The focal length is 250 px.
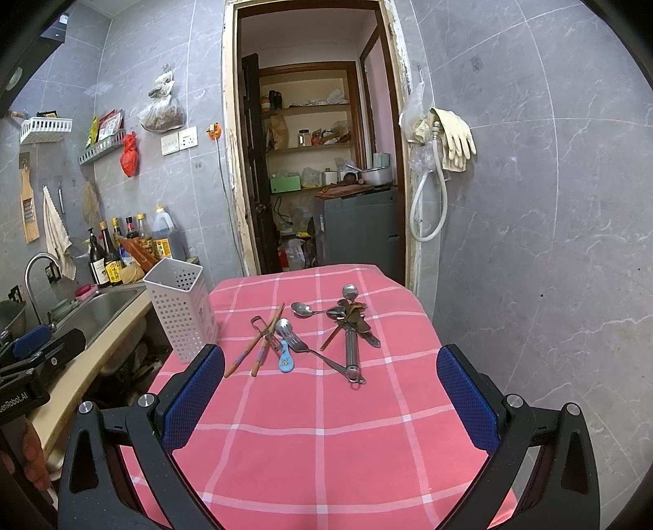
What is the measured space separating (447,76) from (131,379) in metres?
1.734

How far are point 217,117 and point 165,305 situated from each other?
0.811 metres

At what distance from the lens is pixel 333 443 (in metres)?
0.230

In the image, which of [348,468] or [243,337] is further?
[243,337]

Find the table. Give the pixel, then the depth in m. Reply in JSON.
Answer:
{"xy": [327, 449], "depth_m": 0.224}

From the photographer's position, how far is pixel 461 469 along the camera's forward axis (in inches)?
6.76

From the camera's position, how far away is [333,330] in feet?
1.435

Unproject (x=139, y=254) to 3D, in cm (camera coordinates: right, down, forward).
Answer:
(-69.6, -7.6, 73.4)

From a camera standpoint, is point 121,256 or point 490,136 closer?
point 490,136

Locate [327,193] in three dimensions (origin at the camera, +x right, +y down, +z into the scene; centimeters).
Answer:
(-0.7, -46.6, 139.1)

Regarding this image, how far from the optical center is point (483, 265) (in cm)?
73.5

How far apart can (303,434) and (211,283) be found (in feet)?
3.039

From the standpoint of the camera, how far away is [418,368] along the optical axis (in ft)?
1.051

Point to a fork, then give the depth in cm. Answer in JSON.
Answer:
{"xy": [300, 345], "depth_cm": 40.9}

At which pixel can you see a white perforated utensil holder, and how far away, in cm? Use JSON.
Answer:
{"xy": [182, 309], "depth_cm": 34.3}

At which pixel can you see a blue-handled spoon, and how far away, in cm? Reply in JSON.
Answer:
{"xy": [285, 359], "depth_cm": 36.3}

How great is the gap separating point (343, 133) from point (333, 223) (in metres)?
1.202

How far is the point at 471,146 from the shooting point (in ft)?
2.101

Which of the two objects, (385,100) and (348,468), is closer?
(348,468)

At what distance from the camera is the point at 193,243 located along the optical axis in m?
0.945

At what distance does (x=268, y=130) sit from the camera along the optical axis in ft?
6.157
